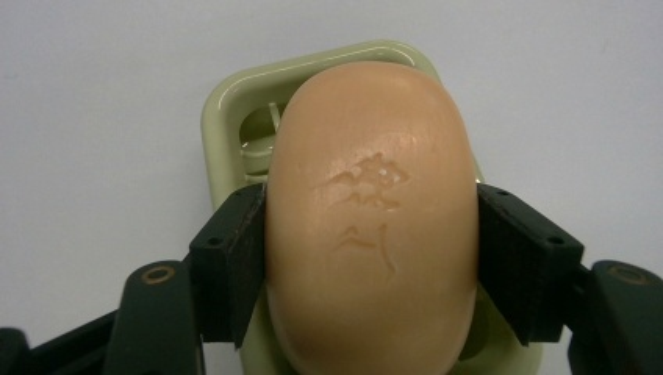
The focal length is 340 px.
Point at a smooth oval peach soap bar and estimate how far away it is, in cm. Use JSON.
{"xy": [371, 232], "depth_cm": 7.4}
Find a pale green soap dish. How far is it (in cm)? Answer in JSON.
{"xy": [247, 100], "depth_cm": 12.1}
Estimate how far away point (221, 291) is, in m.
0.067
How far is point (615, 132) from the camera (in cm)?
14.6
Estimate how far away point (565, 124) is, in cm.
14.7
